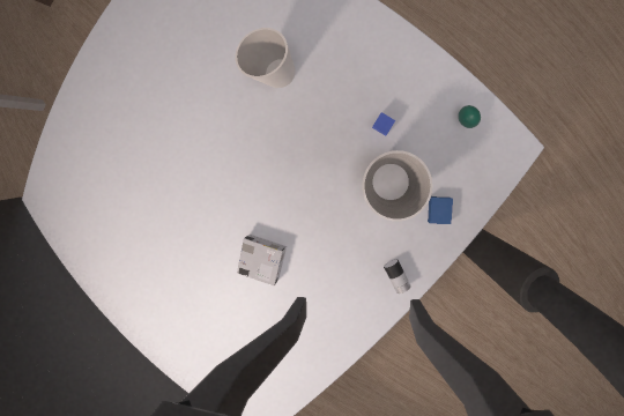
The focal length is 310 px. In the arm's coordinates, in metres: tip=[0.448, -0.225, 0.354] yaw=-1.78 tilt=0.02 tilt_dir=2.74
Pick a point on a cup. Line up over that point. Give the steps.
Cup: at (396, 185)
Going straight down, the gripper lands at: (360, 212)
Gap right in the picture ~ 0.054 m
Gap up in the picture ~ 0.043 m
Picture right, in the arm's axes = (cos(yaw), sin(yaw)) = (cos(-1.78), sin(-1.78)) = (-0.208, -0.978)
Picture up, in the arm's axes = (-sin(yaw), cos(yaw)) = (0.978, -0.208)
Move = gap right * picture right + gap up * picture up = 0.054 * (-0.208, -0.978) + 0.043 * (0.978, -0.208) = (0.031, -0.062) m
Target = tip + move = (0.448, -0.225) + (0.031, -0.062) = (0.479, -0.287) m
Length of the move = sqrt(0.031**2 + (-0.062)**2) = 0.069 m
Lined up already (within 0.02 m)? 0.069 >= 0.02, so no
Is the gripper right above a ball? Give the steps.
Ball: at (469, 117)
Going straight down, the gripper lands at: (360, 212)
Gap right in the picture ~ 0.159 m
Gap up in the picture ~ 0.151 m
Picture right, in the arm's axes = (cos(yaw), sin(yaw)) = (cos(-1.78), sin(-1.78)) = (-0.208, -0.978)
Picture up, in the arm's axes = (-sin(yaw), cos(yaw)) = (0.978, -0.208)
Move = gap right * picture right + gap up * picture up = 0.159 * (-0.208, -0.978) + 0.151 * (0.978, -0.208) = (0.115, -0.187) m
Target = tip + move = (0.448, -0.225) + (0.115, -0.187) = (0.563, -0.412) m
Length of the move = sqrt(0.115**2 + (-0.187)**2) = 0.220 m
Lined up (within 0.02 m)? 0.220 >= 0.02, so no
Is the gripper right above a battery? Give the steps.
Battery: at (396, 276)
Going straight down, the gripper lands at: (360, 212)
Gap right in the picture ~ 0.058 m
Gap up in the picture ~ -0.096 m
Picture right, in the arm's axes = (cos(yaw), sin(yaw)) = (cos(-1.78), sin(-1.78)) = (-0.208, -0.978)
Picture up, in the arm's axes = (-sin(yaw), cos(yaw)) = (0.978, -0.208)
Move = gap right * picture right + gap up * picture up = 0.058 * (-0.208, -0.978) + (-0.096) * (0.978, -0.208) = (-0.106, -0.037) m
Target = tip + move = (0.448, -0.225) + (-0.106, -0.037) = (0.342, -0.262) m
Length of the move = sqrt((-0.106)**2 + (-0.037)**2) = 0.112 m
Lined up (within 0.02 m)? 0.112 >= 0.02, so no
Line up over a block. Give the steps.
Block: at (440, 210)
Going straight down, the gripper lands at: (360, 212)
Gap right in the picture ~ 0.122 m
Gap up in the picture ~ 0.008 m
Picture right, in the arm's axes = (cos(yaw), sin(yaw)) = (cos(-1.78), sin(-1.78)) = (-0.208, -0.978)
Picture up, in the arm's axes = (-sin(yaw), cos(yaw)) = (0.978, -0.208)
Move = gap right * picture right + gap up * picture up = 0.122 * (-0.208, -0.978) + 0.008 * (0.978, -0.208) = (-0.018, -0.121) m
Target = tip + move = (0.448, -0.225) + (-0.018, -0.121) = (0.430, -0.346) m
Length of the move = sqrt((-0.018)**2 + (-0.121)**2) = 0.122 m
Lined up already (within 0.02 m)? 0.122 >= 0.02, so no
